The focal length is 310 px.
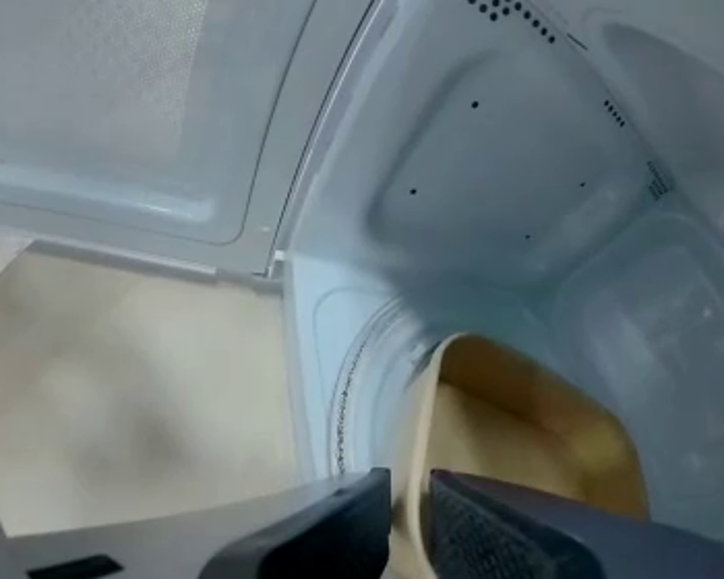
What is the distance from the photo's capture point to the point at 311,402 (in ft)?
0.491

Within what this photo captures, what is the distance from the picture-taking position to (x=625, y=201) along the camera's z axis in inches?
8.07

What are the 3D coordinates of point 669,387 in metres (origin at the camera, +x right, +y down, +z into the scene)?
(0.256, 0.080, 0.180)

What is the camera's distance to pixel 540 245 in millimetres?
250

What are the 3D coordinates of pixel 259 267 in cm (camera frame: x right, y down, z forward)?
(-7.0, -1.5, 21.3)

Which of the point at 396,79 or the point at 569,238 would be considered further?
the point at 569,238

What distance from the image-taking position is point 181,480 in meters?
0.140

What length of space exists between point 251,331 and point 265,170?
10.5 centimetres

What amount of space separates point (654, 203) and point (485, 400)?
23.5 cm

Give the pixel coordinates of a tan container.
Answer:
(538, 437)

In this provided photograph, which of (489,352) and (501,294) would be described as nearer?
(489,352)

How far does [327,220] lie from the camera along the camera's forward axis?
7.29 inches

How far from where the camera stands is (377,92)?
0.127 m

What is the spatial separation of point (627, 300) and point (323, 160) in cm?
28.0

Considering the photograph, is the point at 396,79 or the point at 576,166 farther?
the point at 576,166

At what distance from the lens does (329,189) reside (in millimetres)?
167

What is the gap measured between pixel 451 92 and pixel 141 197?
0.181 m

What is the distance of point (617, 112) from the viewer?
143mm
